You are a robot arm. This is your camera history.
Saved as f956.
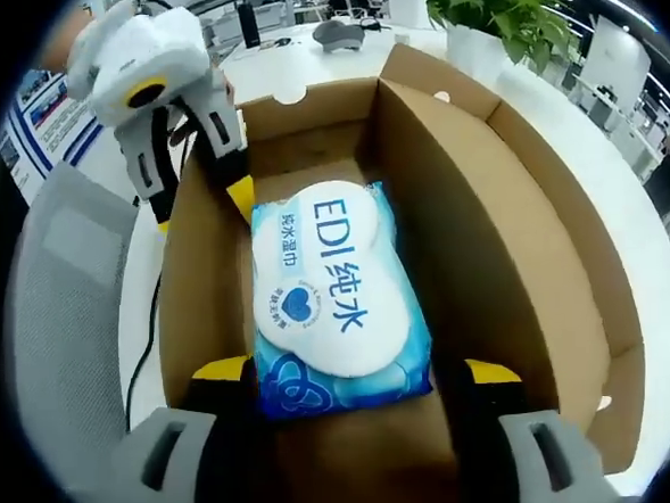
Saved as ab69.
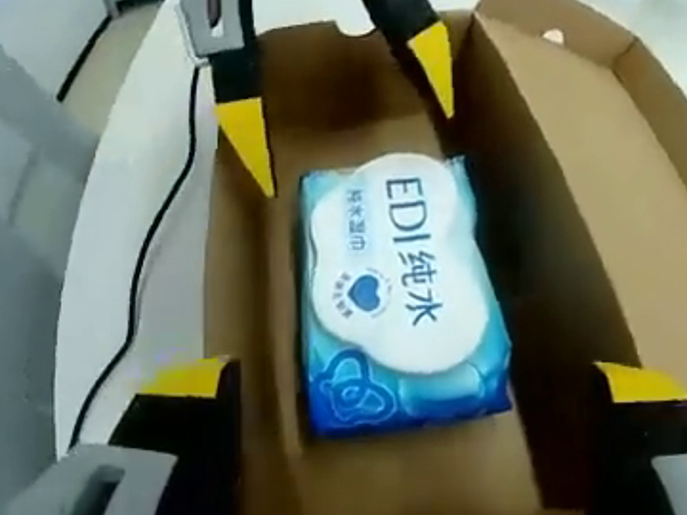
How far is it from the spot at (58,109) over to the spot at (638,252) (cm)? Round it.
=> Around 44 centimetres
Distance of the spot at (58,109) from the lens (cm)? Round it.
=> Around 28 centimetres
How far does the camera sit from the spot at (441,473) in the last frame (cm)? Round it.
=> Around 19 centimetres
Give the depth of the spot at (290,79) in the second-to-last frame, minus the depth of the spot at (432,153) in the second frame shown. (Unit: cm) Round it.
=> 11 centimetres
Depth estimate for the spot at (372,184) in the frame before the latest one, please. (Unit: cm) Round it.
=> Around 15 centimetres
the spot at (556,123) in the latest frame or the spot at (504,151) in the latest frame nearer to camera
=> The spot at (556,123) in the latest frame
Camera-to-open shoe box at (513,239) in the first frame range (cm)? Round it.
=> Around 9 centimetres
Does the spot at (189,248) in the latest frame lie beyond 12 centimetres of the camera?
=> Yes
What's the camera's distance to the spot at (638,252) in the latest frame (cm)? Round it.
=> Around 14 centimetres
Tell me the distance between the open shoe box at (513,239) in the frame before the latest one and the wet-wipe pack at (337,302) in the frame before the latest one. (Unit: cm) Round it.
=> Around 9 centimetres
